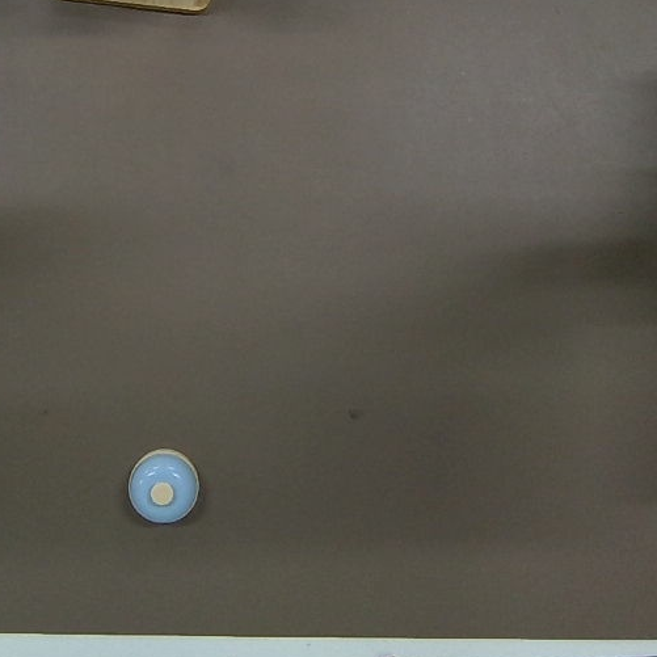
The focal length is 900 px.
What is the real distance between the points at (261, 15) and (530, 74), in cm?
26.6
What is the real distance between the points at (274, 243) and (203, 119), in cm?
13.6
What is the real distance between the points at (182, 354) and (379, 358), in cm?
18.5
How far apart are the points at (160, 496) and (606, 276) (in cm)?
46.4
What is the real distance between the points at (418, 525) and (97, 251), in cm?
39.1
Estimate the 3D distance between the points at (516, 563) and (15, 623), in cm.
46.2
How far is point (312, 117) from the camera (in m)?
0.86
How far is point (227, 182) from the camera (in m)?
0.85
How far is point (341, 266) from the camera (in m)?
0.85
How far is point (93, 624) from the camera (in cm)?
81.5
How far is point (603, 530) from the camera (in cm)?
83.0
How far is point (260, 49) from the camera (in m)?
0.87
